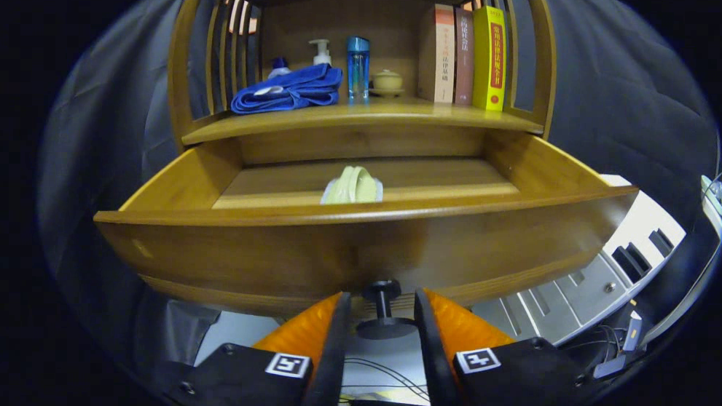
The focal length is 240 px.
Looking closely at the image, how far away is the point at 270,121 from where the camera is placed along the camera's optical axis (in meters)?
0.286

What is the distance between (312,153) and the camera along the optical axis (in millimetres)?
448

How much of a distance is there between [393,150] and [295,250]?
14.32 inches

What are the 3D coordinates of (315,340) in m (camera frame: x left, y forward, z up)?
(0.021, 0.086, -0.068)

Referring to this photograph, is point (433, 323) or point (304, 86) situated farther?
point (304, 86)

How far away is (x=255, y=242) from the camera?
0.127 meters

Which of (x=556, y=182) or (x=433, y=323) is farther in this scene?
(x=556, y=182)

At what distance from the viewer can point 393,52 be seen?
50.3cm

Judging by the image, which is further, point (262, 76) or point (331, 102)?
point (262, 76)

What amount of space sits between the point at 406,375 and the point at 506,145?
853 mm

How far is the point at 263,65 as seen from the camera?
0.502 metres

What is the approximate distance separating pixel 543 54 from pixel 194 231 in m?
0.492

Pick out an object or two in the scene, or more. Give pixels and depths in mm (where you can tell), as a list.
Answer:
- folded blue cloth [288,89]: 329 mm
- pump bottle [320,52]: 475 mm
- worktop [414,114]: 277 mm
- small lidded pot [387,82]: 483 mm
- black knob [382,309]
- blue bottle [358,67]: 485 mm

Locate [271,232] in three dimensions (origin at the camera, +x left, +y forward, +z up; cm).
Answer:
(4.9, 12.2, -1.8)

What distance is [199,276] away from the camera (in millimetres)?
151

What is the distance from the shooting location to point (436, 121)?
275 millimetres

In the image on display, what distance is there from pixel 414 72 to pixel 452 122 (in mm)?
386

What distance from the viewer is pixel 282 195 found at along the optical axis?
1.170 feet
